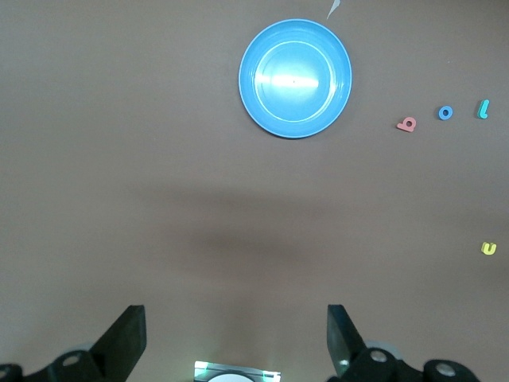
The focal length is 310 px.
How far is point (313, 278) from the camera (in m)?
0.642
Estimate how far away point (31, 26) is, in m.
0.538
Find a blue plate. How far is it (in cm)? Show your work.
Position in the image: (296, 68)
Opposite edges: (295, 19), (295, 138)
Span in the image = 138 - 19 = 119 px
Real span: about 19.8 cm
Distance from the camera = focal length * real span / span in the image = 310 * 19.8 / 119 = 51.6 cm
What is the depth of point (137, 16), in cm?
53.4
